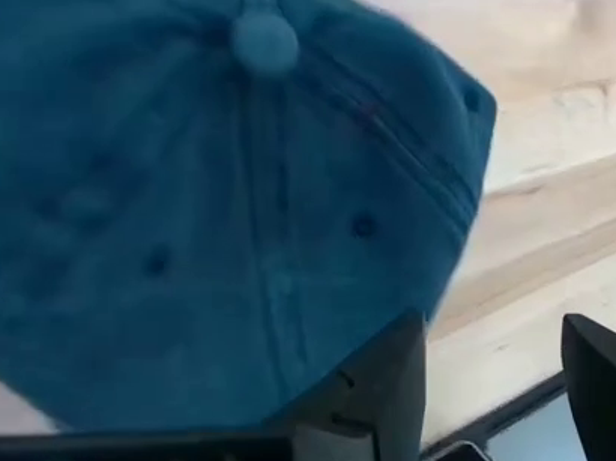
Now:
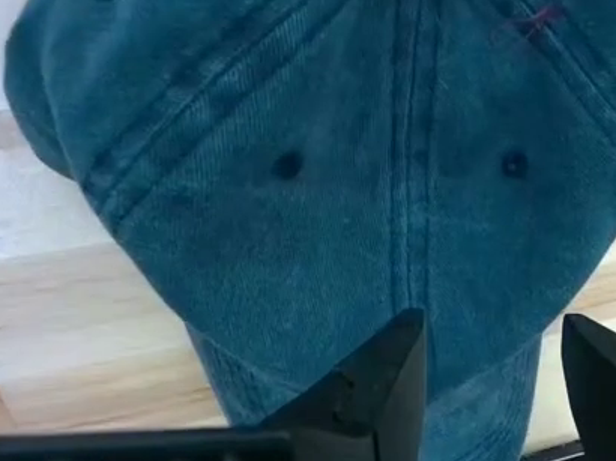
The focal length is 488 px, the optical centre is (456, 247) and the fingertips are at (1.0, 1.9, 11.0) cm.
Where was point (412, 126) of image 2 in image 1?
[269, 209]
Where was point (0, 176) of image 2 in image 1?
out of view
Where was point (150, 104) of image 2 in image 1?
[19, 240]
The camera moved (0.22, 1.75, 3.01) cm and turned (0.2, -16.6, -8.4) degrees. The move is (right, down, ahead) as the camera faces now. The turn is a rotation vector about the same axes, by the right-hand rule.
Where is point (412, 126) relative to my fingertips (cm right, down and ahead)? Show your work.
Match in image 1: (269, 209)
Lens distortion: small
Corrected for the turn = (269, 209) rotated by (-0.2, 16.6, 8.4) degrees = (425, 198)
Parallax in y = 198 - 126 = 72 px
Pixels from centre = 198 - 247 = -49 px
Depth = (focal length * move down - pixels from centre * move ahead) / parallax = (488 * 1.75 - (-49) * 3.01) / 72 = (854 - (-147.49)) / 72 = 1001.49 / 72 = 13.9 cm
Right of the camera = (x - centre x) * depth / focal length = (412 - 456) * 13.9 / 488 = -1.3 cm
Down from the camera = (y - centre y) * depth / focal length = (126 - 247) * 13.9 / 488 = -3.4 cm
Offset = (right, down, depth) - fingertips = (-1.3, -3.4, 13.9) - (1.0, 1.9, 11.0) = (-2.3, -5.3, 2.9) cm
If I closed now, would that point be between the fingertips? no
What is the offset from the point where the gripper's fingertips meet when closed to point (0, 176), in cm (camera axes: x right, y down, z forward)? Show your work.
Match in image 1: out of view, so can't triangulate
Depth by eye ≈ 17.0 cm
Right of the camera ≈ -16.1 cm
Down from the camera ≈ -2.5 cm
Offset = (right, down, depth) - fingertips = (-16.1, -2.5, 17.0) - (1.0, 1.9, 11.0) = (-17.1, -4.4, 6.0) cm
If I closed now, would that point be between the fingertips? no
